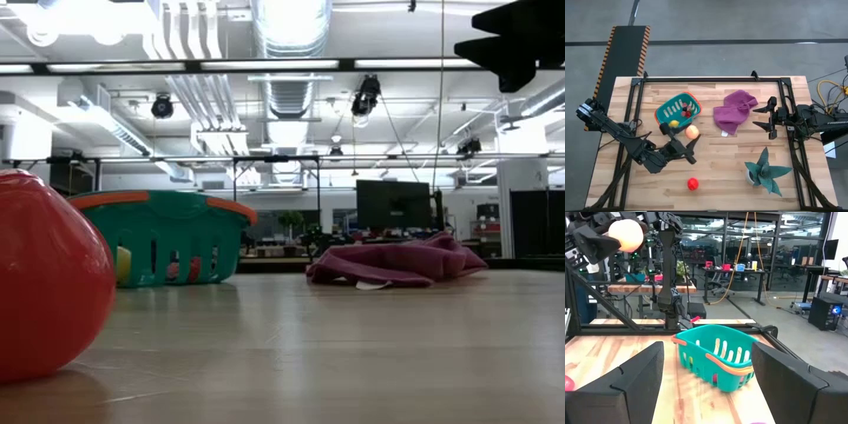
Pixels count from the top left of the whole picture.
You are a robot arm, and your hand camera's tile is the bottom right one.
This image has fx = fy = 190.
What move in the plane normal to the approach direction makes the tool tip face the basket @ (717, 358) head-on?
Approximately 0.037 metres to the right and 0.186 metres down.
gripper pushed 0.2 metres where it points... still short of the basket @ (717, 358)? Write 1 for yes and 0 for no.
1
